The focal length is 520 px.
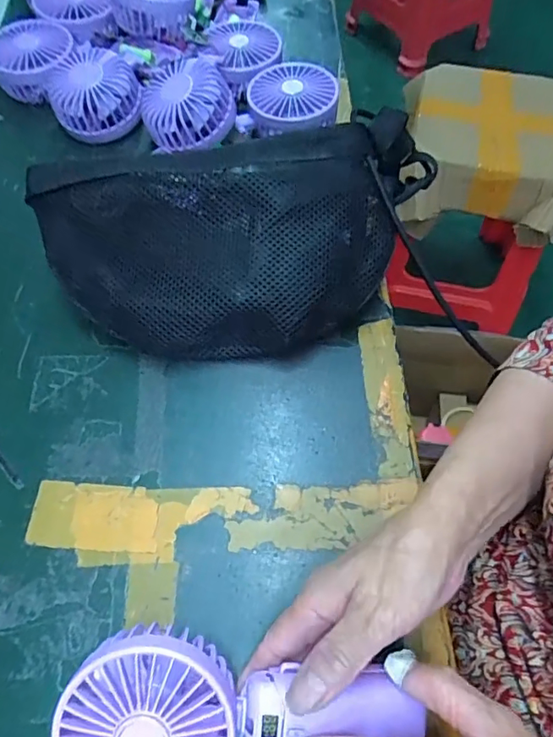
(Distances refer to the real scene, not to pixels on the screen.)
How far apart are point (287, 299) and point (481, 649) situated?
271 mm

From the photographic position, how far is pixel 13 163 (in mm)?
537

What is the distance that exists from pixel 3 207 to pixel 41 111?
13.5 cm

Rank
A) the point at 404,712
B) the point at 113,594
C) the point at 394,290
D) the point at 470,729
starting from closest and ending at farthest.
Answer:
the point at 470,729 < the point at 404,712 < the point at 113,594 < the point at 394,290

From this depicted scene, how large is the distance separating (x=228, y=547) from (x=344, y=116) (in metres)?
0.45

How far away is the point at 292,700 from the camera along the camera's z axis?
23.5cm

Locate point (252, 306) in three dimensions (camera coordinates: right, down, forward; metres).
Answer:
(-0.017, -0.044, 0.375)

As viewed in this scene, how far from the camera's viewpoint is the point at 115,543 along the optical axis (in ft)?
1.11

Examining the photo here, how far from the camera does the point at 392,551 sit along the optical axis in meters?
0.25

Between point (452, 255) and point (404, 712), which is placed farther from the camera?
point (452, 255)

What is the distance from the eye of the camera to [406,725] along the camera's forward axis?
0.24m

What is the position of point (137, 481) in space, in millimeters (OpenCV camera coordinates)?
(-98, 80, 361)

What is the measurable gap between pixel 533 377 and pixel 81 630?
0.33m

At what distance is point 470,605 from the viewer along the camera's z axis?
341mm

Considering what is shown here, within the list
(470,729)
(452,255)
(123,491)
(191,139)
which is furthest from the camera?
(452,255)

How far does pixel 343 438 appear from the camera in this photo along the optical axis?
0.38m

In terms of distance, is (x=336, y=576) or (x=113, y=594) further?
(x=113, y=594)

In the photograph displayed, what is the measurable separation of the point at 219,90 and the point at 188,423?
32.0 cm

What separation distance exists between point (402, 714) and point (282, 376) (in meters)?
0.23

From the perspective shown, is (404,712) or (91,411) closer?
(404,712)

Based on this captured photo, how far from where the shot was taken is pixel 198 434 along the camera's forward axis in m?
0.38

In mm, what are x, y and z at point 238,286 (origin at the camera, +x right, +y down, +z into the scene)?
(-27, -59, 376)

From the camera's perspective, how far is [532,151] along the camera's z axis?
0.90 m
